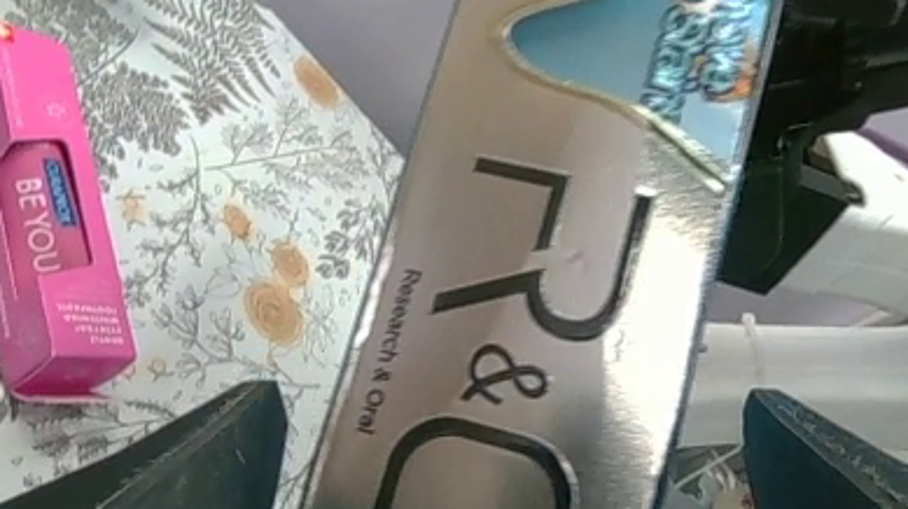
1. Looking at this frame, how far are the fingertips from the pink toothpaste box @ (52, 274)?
about 27.3 cm
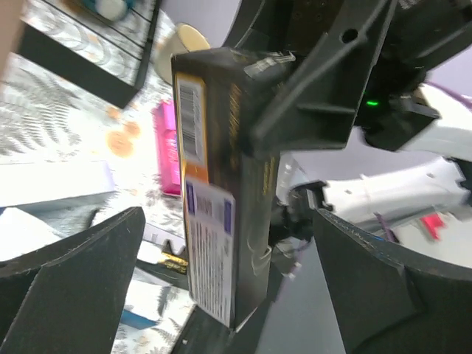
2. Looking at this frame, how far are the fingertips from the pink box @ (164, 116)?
about 36.4 cm
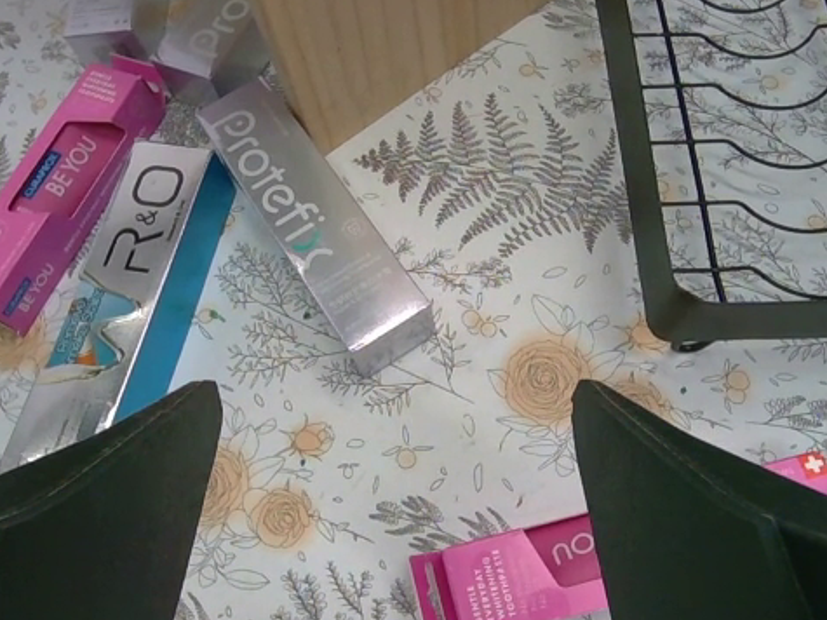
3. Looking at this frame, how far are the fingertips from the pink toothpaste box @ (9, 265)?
about 28.8 cm
